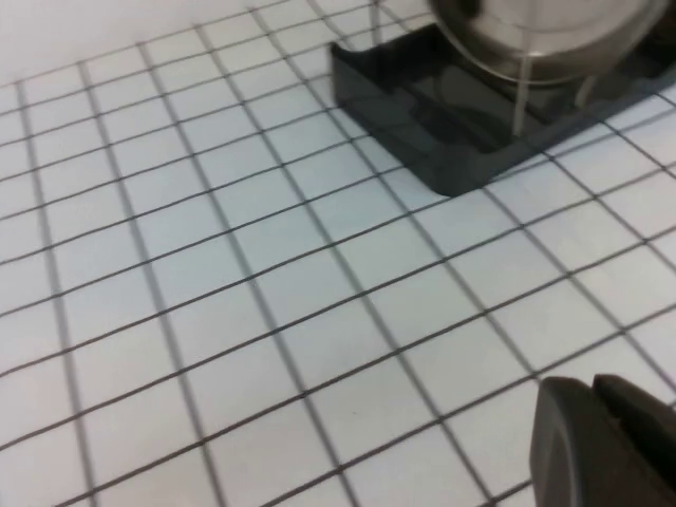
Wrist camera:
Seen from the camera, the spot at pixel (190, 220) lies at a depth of 377 millimeters.
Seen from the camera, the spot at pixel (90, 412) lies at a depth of 297 millimeters.
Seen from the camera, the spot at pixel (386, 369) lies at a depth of 298 millimeters.
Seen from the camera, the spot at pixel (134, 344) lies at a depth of 321 millimeters.
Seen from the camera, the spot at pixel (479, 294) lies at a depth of 322 millimeters.
